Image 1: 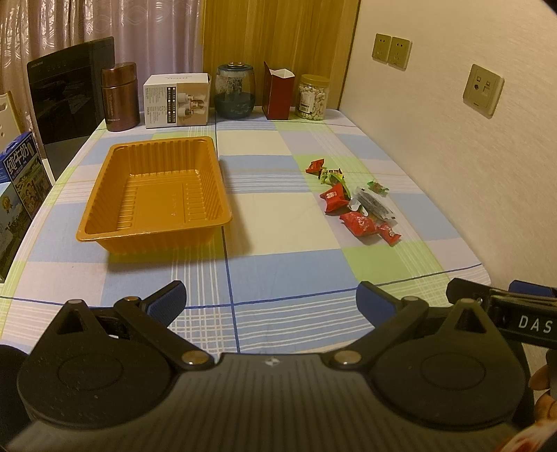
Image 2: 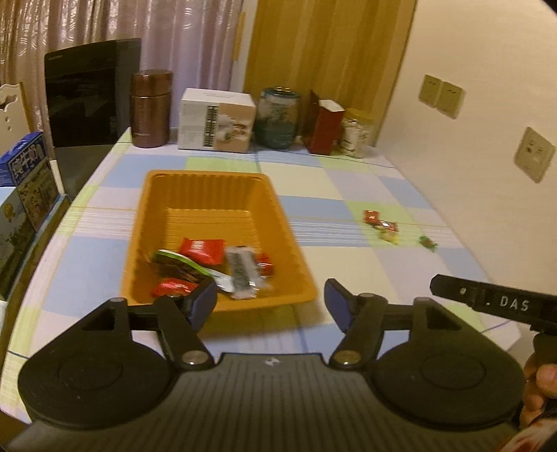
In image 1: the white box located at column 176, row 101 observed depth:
630 mm
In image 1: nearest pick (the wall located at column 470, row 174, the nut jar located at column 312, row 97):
the wall
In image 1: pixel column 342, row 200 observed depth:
441 mm
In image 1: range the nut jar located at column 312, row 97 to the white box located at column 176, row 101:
415 mm
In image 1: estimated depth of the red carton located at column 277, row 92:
703 mm
